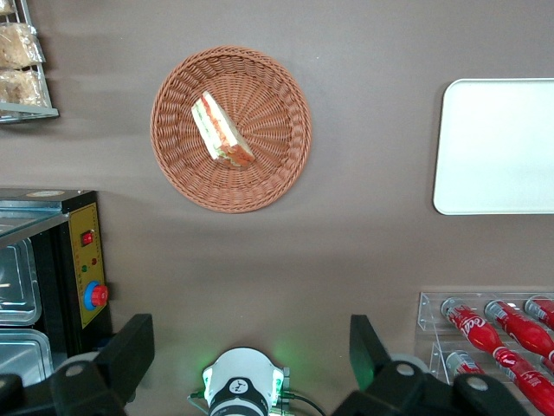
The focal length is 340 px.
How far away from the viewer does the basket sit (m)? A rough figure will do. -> It's roughly 0.63 meters from the lens.
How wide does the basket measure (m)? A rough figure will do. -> I'd say 0.29 meters.
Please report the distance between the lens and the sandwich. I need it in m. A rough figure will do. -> I'd say 0.54 meters.
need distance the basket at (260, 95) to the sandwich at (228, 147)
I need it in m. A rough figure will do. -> Somewhere around 0.15 meters.
